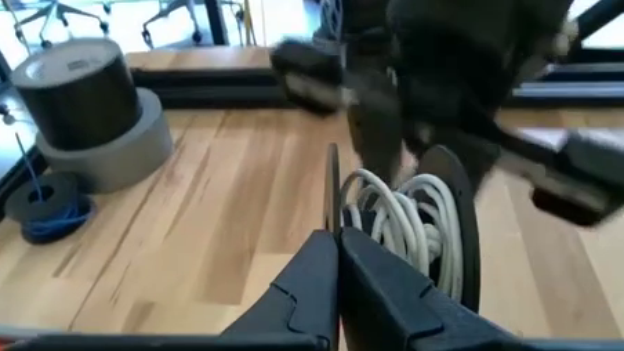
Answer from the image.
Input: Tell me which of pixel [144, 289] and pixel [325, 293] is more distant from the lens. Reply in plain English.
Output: Farther: pixel [144, 289]
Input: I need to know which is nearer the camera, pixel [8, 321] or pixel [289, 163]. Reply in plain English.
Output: Pixel [8, 321], I think.
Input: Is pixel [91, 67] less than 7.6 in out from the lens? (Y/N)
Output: N
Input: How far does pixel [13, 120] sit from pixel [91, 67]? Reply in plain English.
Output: About 90.8 in.
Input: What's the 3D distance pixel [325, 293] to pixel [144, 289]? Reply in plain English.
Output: It comes to 13.2 in.
